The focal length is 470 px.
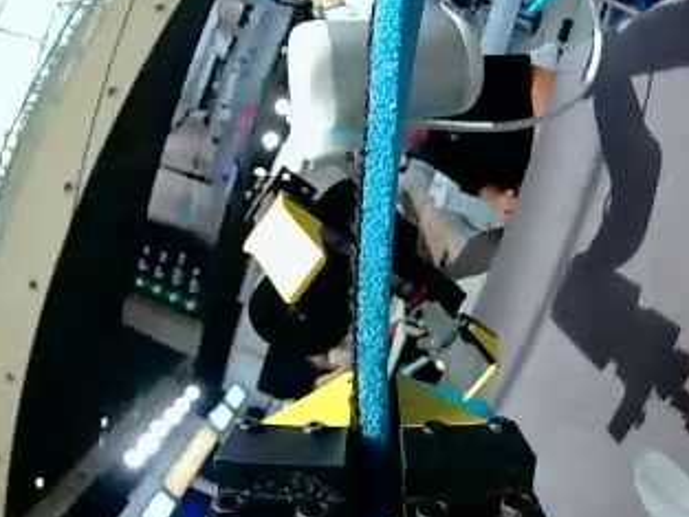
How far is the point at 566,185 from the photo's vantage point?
0.68 m

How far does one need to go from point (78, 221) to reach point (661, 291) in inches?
237.13

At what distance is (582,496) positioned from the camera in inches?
14.22

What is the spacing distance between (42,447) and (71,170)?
3.83 metres

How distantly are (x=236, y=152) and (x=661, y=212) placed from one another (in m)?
5.84

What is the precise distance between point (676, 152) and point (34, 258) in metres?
6.04

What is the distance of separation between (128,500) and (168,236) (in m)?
3.67

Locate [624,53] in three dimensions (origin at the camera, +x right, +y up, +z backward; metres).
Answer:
(0.413, 0.293, -0.549)

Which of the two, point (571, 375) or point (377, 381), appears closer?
point (377, 381)

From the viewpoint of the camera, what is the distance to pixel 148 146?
17.930 ft

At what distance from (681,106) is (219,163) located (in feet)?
19.23

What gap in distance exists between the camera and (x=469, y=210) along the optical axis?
1901mm

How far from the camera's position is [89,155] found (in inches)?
189.82

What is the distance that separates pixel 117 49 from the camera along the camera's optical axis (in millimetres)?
4755

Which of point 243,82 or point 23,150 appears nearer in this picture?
point 23,150

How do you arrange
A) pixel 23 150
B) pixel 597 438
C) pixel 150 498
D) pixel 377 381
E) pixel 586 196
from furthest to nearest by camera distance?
pixel 150 498, pixel 23 150, pixel 586 196, pixel 597 438, pixel 377 381

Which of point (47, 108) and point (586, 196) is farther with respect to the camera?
point (47, 108)

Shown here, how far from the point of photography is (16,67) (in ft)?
14.01

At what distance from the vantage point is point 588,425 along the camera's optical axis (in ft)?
1.33

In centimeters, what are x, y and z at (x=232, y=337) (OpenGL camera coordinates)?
(-143.6, -103.4, -581.1)

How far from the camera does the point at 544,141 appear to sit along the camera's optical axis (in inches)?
33.23

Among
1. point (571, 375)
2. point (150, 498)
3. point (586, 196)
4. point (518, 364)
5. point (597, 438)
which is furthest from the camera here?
point (150, 498)

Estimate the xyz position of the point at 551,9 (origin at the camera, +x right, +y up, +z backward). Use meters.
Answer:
(2.004, 2.377, -3.723)
